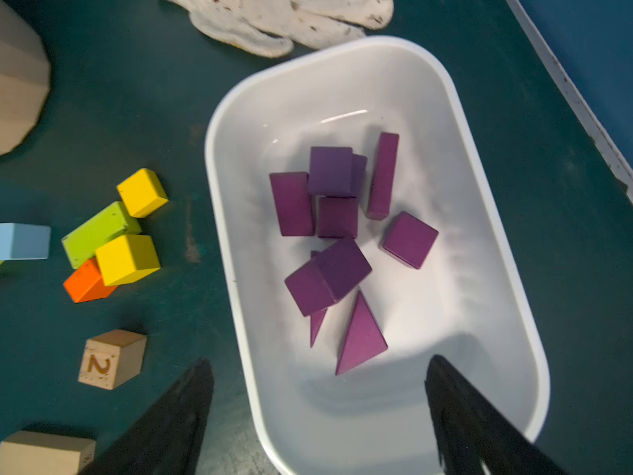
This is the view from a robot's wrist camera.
Input: In the tool frame, what is the left/right and up/down move toward the glove in cm?
Output: left: 7.5 cm, up: 13.3 cm
Input: Find the gripper displacement, left-right and up-down in the camera view, that aligns it with the purple wedge brick at column 380, row 198. (in cm)
Output: right: 4.7 cm, up: 1.7 cm
Input: Given the gripper's current pointing direction, how far ahead of the fingertips is the purple wedge brick at column 380, row 198 in cm?
Output: 11.8 cm
Input: Quick check: fingertips to the glove, along the approach axis, how far in cm?
Output: 23.4 cm
